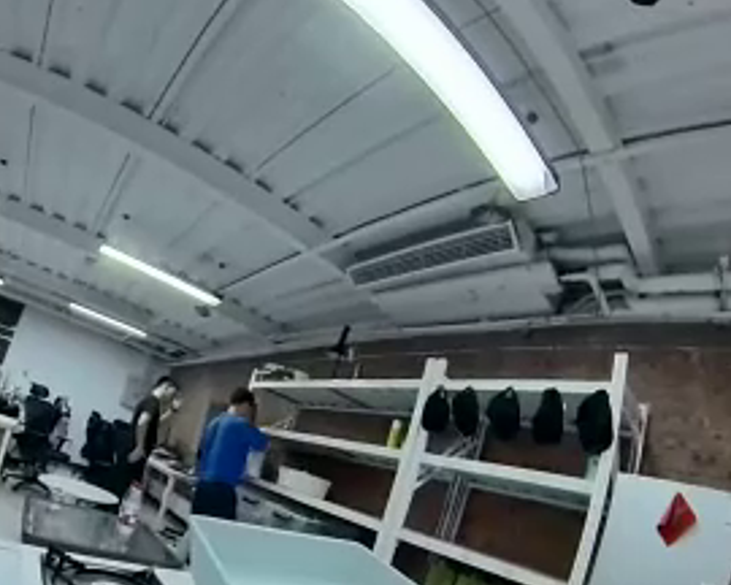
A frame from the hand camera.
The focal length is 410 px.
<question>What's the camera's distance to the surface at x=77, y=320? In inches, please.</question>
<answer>~181.6in</answer>
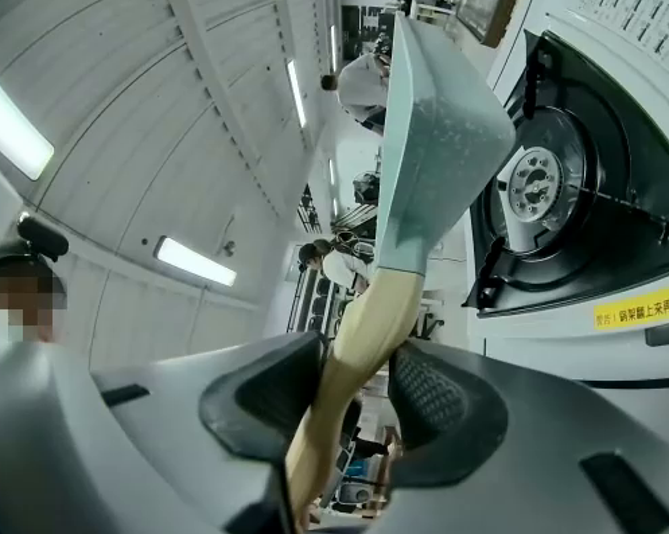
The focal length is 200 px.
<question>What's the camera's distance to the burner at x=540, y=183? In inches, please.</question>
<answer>~4.6in</answer>
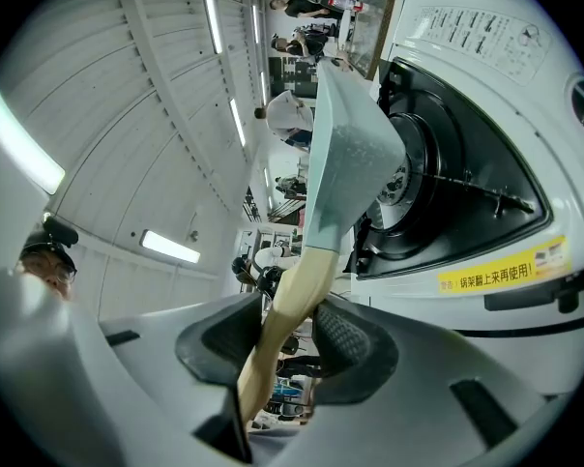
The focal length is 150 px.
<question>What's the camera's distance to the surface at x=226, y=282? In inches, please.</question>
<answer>~150.5in</answer>
